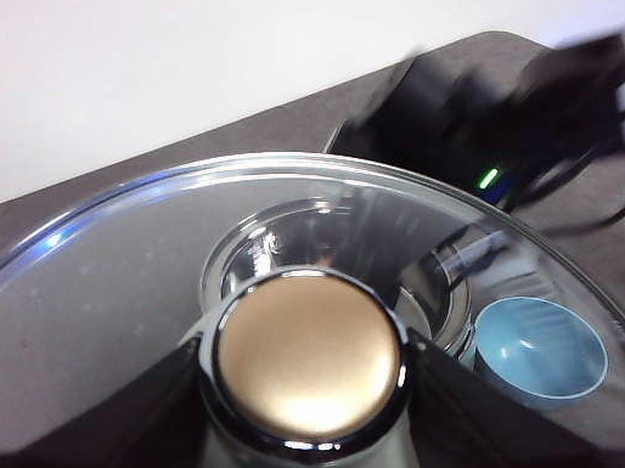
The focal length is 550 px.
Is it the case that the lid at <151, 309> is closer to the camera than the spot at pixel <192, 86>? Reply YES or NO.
YES.

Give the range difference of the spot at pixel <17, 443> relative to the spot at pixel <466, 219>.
About -4.4 centimeters.

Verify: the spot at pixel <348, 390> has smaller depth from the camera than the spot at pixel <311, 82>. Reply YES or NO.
YES.

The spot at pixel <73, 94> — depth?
About 80.0 centimeters.

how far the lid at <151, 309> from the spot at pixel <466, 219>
About 12.0 centimeters.

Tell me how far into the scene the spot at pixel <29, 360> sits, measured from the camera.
About 17.4 centimeters.

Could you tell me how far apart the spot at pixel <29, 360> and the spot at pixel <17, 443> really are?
About 2.4 centimeters.

